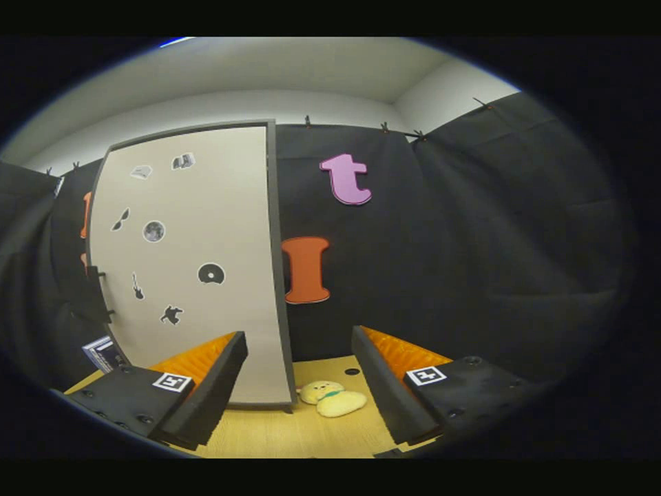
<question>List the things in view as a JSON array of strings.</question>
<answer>["gripper fingers with orange inserts", "square black-and-white markers", "pale panel with dark frame", "stickers", "pink letter t", "orange letter I", "black cloth", "clips", "yellow plush toy", "wooden surface"]</answer>
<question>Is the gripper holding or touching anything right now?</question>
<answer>Nothing, the jaws are open and empty.</answer>
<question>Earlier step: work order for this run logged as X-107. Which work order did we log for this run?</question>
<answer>X-107</answer>
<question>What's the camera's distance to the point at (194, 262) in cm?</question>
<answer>35.6 cm.</answer>
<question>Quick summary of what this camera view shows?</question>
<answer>A fisheye view past two open gripper fingers of a wooden surface with a yellow plush toy, a pale panel with stickers, and black cloth with foam-like letters on it.</answer>
